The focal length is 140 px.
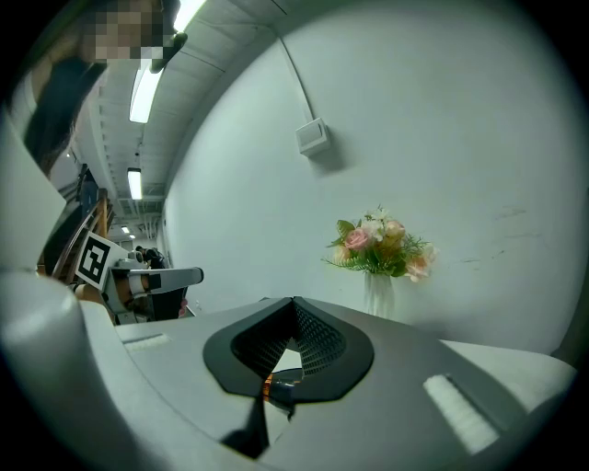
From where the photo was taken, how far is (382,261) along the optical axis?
0.214 m

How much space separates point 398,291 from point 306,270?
271mm

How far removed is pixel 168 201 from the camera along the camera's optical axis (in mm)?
1942

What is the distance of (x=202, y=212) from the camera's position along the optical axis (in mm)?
921

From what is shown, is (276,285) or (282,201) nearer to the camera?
(282,201)

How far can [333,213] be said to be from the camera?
14.54 inches

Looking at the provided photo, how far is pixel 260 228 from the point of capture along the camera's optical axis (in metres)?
0.544

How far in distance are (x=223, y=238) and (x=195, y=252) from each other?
0.649 meters

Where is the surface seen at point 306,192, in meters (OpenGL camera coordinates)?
(0.035, 0.116, -0.411)

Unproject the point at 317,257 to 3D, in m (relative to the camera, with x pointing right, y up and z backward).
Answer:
(0.065, -0.080, -0.411)

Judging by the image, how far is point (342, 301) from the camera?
14.69 inches

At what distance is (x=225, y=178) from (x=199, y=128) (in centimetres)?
88.6

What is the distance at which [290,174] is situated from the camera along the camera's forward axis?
17.23 inches

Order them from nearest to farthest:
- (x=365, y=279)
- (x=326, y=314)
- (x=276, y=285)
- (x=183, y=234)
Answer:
(x=326, y=314), (x=365, y=279), (x=276, y=285), (x=183, y=234)

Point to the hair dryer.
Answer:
[273,381]

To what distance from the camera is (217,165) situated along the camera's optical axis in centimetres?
73.2

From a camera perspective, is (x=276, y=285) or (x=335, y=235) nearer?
(x=335, y=235)

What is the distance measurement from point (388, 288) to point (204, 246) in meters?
1.129
